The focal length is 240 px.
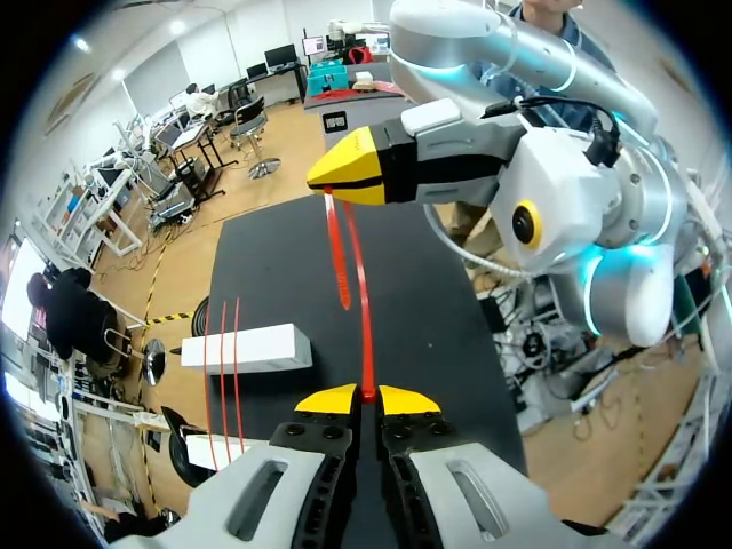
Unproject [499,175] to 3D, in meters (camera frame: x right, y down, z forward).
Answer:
(0.085, -0.071, 0.134)

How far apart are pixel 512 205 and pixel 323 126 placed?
164.5 cm

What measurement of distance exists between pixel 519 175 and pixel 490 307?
1198 mm

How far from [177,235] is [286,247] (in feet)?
7.087

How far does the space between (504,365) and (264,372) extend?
3.540ft

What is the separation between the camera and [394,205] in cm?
69.3

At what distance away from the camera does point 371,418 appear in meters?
0.427

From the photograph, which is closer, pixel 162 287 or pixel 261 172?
pixel 162 287

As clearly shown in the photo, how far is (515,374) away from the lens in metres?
0.994

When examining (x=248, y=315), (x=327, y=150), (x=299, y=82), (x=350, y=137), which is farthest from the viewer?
(x=299, y=82)

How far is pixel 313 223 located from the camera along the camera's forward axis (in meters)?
0.675

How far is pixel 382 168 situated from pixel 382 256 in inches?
18.90

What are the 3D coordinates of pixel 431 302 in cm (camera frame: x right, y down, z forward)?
(13.8, 4.6, 54.1)

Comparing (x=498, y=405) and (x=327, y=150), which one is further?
(x=327, y=150)

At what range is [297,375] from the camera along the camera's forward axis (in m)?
0.472

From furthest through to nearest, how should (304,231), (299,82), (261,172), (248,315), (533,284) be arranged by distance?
(299,82)
(261,172)
(533,284)
(304,231)
(248,315)

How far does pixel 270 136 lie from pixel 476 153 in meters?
3.447

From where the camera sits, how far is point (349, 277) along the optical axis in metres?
0.581

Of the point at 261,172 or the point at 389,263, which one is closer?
the point at 389,263

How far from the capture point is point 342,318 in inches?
20.95

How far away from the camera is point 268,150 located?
243.8 centimetres

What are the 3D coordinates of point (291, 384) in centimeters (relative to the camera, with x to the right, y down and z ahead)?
(-17.0, 21.7, 46.2)

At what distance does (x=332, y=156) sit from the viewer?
0.128 meters
